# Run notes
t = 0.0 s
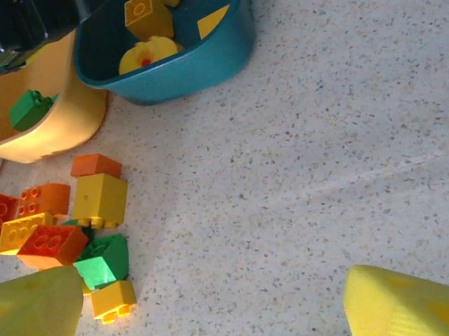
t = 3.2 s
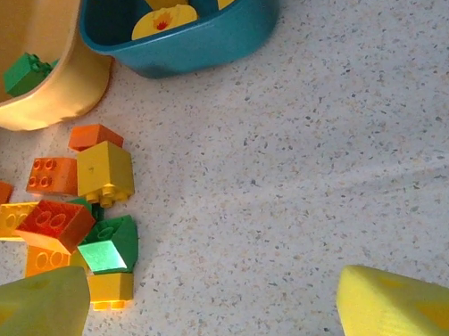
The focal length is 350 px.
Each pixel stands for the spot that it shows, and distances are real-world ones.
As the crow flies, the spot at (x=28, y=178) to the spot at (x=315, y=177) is 25 cm.
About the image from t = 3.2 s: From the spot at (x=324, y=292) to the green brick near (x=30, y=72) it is 33 cm.
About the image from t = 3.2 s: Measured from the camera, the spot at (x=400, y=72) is 23 cm away.
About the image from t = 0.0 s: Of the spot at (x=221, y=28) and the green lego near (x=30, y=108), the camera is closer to the spot at (x=221, y=28).
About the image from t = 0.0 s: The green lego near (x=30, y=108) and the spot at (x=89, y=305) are 22 cm apart.
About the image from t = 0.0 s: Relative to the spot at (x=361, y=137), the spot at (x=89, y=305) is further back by 5 cm.
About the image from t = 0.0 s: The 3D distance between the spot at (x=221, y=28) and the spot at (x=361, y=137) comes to 12 cm.
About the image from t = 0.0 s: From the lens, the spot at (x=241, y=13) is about 25 cm away.
